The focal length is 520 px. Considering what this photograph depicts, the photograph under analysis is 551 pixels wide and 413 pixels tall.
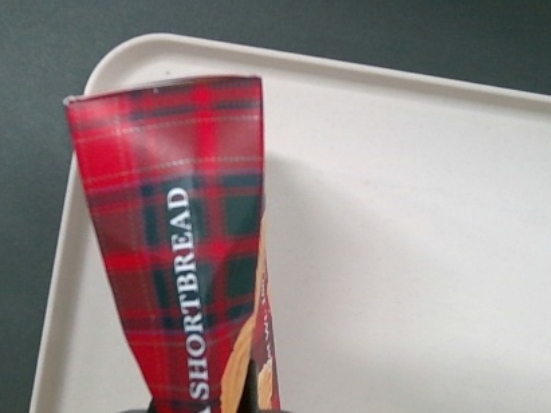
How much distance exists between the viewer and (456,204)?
0.244 m

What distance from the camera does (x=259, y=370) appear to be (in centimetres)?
16.6

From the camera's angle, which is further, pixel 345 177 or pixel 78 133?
pixel 345 177

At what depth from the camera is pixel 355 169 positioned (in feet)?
0.792

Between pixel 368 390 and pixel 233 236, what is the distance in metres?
0.157

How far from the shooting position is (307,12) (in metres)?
0.245

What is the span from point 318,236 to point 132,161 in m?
0.143

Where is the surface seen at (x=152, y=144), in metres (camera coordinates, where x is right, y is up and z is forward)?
(-0.026, 0.013, 0.107)

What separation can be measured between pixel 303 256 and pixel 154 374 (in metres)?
0.132

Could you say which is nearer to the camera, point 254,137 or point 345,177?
point 254,137

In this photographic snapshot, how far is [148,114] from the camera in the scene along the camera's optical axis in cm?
10.7

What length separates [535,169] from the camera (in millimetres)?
247

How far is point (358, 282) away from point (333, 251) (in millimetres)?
18

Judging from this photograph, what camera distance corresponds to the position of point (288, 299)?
0.776ft

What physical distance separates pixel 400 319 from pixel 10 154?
0.195m

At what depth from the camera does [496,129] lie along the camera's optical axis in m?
0.246

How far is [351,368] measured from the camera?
23.7 centimetres

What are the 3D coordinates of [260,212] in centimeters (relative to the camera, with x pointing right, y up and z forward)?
(-0.3, -0.1, 11.5)

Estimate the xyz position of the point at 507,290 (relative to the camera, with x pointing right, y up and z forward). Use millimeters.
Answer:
(106, -38, 243)

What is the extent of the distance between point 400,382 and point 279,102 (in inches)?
5.48

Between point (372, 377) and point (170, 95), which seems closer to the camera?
point (170, 95)
